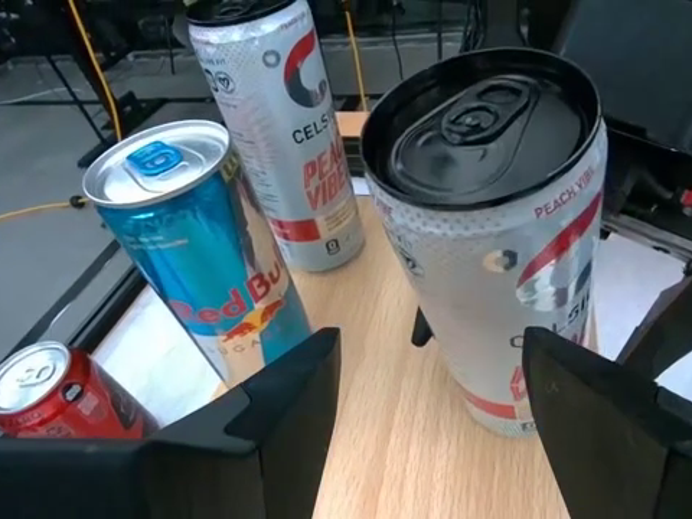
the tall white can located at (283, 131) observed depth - 232 millimetres
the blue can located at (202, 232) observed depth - 166 millimetres
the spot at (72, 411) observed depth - 324 millimetres
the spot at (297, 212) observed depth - 266 millimetres
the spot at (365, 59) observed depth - 2889 millimetres
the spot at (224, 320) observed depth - 191 millimetres
